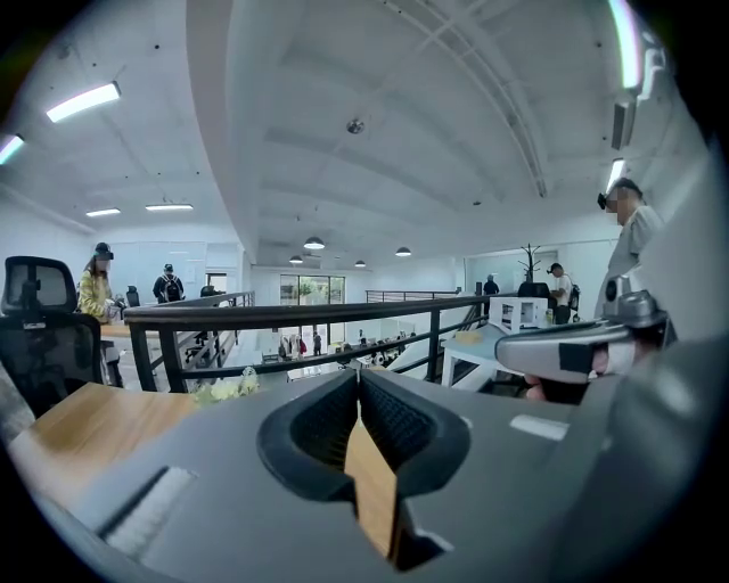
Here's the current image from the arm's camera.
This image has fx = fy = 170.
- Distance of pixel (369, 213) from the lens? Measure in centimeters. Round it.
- 535 centimeters.
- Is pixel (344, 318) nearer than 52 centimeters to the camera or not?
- No.
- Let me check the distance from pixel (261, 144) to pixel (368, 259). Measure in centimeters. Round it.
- 590 centimeters.
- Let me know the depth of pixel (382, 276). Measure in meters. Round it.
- 7.77 meters.
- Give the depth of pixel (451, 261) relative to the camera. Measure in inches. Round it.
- 240 inches.
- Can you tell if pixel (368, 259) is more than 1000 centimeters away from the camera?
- No.
